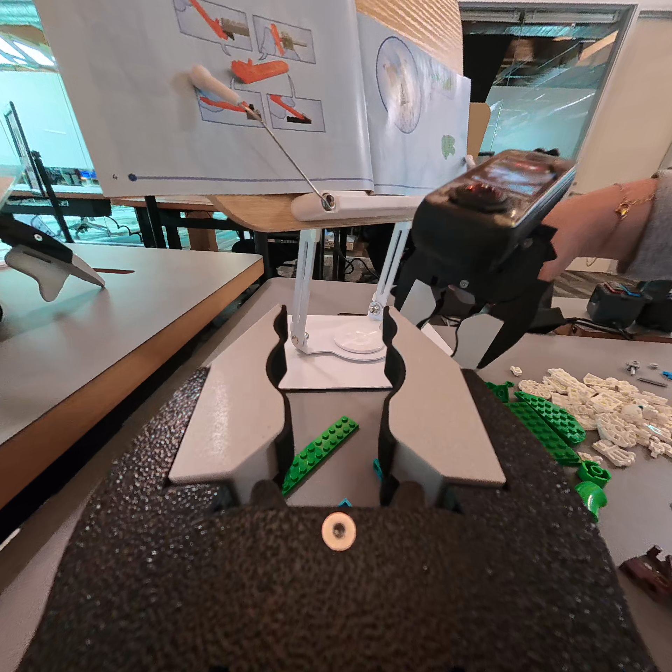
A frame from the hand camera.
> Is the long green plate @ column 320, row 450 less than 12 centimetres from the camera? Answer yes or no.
no
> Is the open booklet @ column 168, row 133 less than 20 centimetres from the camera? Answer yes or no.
yes
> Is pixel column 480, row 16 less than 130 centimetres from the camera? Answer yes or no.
no
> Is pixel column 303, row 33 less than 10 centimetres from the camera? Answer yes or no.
no
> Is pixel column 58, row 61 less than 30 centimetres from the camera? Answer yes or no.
yes
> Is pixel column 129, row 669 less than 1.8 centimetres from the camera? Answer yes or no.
no
